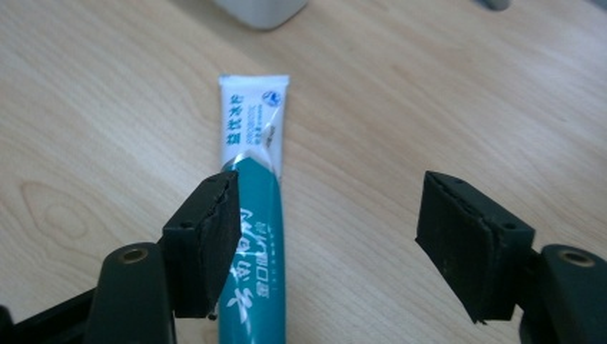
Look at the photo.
> Distance of the toothpaste tube at pixel <254, 215> from the lens?
Around 16.2cm
> From the camera, how far is pixel <381, 314>?
Around 17.5cm
> Let me know whether pixel <191, 274> is farther from the camera than 5cm.
Yes
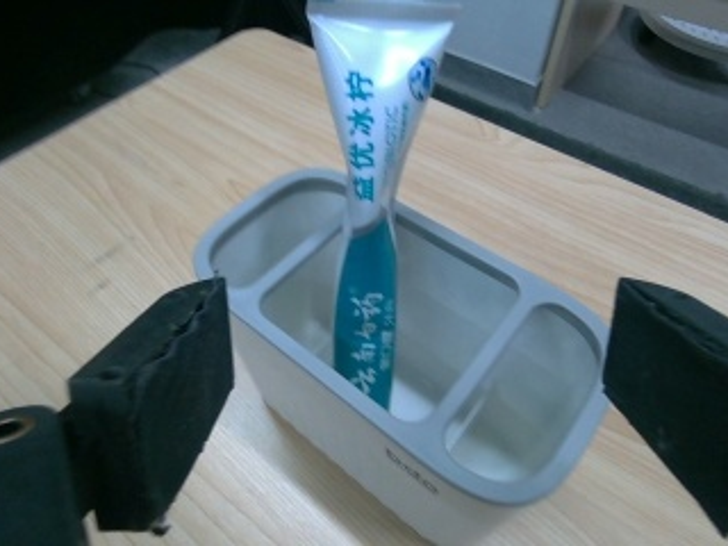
> Distance of pixel <278, 401> from the lens?
Around 23.3cm
> From the camera, how far is pixel <251, 112>?
Around 42.5cm
> Let me know whether the tube at pixel <374, 214> is farther from the camera than 20cm.
No
